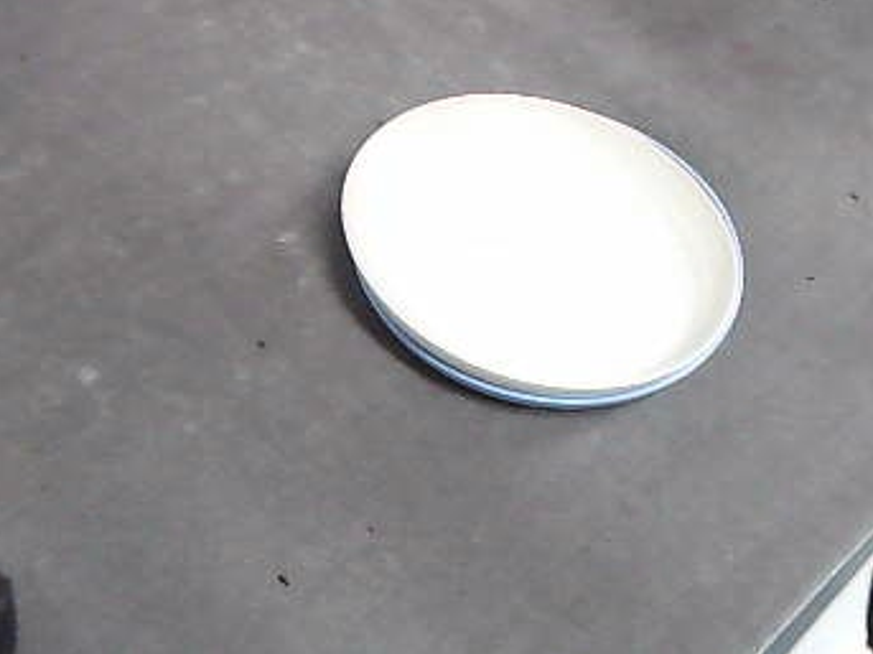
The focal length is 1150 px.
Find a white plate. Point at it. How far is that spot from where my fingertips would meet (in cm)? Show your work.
Where the fingertips would meet: pixel (456, 596), depth ≈ 12.3 cm
White plate: pixel (543, 253), depth ≈ 59.1 cm
Forward = object depth - fingertip depth = 59.1 - 12.3 = 46.8 cm
Right of the fingertips ≈ 4.8 cm
Down from the fingertips ≈ -6.4 cm
Distance = sqrt(forward^2 + right^2 + down^2) = sqrt(46.8^2 + 4.8^2 + (-6.4)^2) = 47.5 cm
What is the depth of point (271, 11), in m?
0.702
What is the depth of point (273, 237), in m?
0.593
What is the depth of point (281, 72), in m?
0.671
